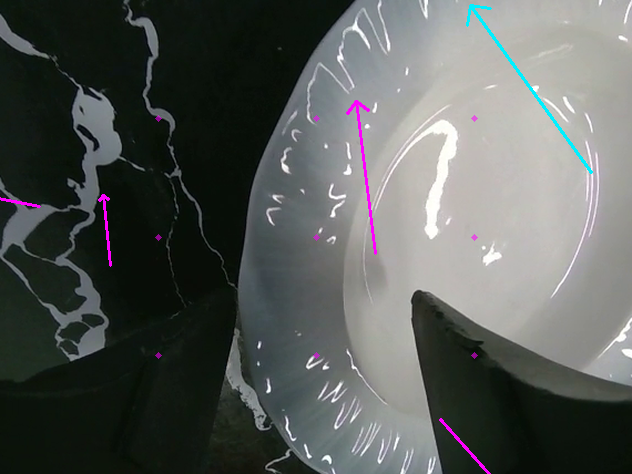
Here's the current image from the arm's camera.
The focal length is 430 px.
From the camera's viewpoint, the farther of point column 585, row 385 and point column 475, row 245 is point column 475, row 245.
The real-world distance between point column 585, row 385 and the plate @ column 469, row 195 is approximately 10 centimetres.
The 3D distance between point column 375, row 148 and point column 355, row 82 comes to 2 centimetres.
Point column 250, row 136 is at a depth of 14 centimetres.
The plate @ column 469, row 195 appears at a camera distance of 16 centimetres.
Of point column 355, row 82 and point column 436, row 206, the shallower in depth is point column 355, row 82.
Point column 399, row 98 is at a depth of 11 centimetres.
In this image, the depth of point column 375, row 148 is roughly 12 centimetres.
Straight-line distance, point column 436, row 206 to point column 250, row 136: 7 centimetres.
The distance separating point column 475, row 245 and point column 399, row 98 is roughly 8 centimetres.
